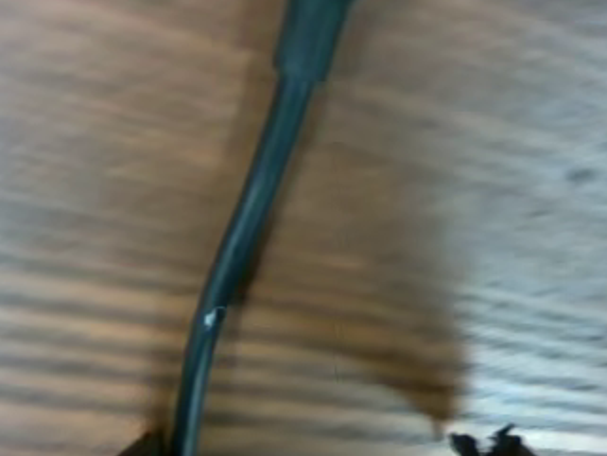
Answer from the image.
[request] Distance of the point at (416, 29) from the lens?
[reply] 7.1 centimeters.
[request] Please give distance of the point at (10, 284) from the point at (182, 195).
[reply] 2.5 centimeters.
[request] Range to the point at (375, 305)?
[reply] 8.7 centimeters.
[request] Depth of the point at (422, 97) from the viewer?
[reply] 7.4 centimeters.
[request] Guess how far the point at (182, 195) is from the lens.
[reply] 7.6 centimeters.
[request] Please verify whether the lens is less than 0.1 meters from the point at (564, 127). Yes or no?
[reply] Yes.
